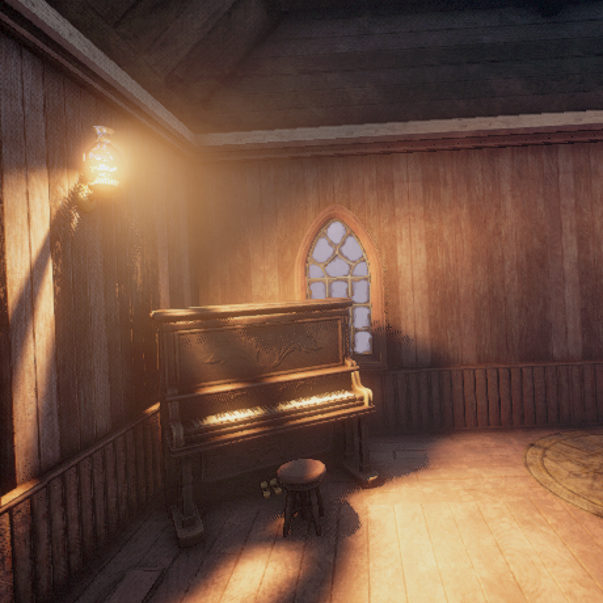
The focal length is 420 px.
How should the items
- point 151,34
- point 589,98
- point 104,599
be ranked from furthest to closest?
point 589,98
point 151,34
point 104,599

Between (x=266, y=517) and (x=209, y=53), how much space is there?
5113 millimetres

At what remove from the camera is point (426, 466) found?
456 cm

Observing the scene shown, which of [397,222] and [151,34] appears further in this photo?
[397,222]

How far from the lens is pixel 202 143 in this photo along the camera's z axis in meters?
5.72

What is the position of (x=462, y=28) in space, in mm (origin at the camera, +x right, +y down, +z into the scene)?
(2180, -3704, 5268)

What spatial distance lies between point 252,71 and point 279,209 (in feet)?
6.36

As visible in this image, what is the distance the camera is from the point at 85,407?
11.7 feet

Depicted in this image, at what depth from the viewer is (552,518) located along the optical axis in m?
3.38

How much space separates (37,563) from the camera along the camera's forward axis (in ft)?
9.88

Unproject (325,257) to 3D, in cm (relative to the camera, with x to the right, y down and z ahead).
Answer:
(242, -412, 3819)

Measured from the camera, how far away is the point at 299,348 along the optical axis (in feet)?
14.6

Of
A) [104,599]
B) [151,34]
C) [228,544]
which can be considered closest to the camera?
[104,599]

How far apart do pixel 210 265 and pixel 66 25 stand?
3099 millimetres

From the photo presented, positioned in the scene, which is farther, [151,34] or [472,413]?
[472,413]

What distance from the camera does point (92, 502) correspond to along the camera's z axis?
11.7ft

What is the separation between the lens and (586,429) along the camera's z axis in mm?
5087

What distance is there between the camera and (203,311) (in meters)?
4.09

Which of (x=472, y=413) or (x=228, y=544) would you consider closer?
(x=228, y=544)

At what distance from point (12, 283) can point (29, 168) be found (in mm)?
805

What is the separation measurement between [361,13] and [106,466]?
604cm

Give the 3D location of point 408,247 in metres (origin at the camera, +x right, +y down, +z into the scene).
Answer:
(1.46, -0.75, 5.49)

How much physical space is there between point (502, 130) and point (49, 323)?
538 centimetres
